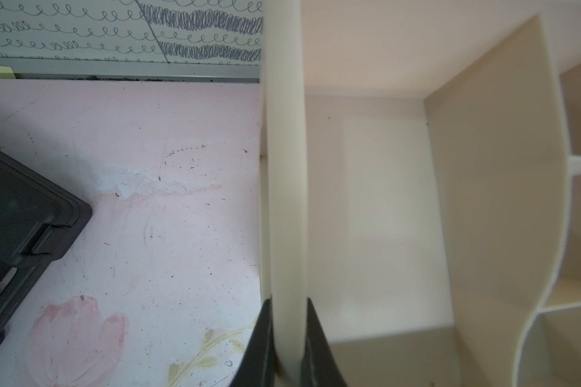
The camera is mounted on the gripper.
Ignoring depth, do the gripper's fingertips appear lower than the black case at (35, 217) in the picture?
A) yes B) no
A
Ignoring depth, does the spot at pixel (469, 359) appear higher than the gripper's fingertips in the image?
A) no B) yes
A
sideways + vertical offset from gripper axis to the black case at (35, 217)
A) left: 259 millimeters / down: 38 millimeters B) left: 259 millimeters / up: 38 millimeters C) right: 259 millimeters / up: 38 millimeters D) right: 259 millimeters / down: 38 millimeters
A
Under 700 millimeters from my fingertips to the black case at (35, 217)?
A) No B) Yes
B
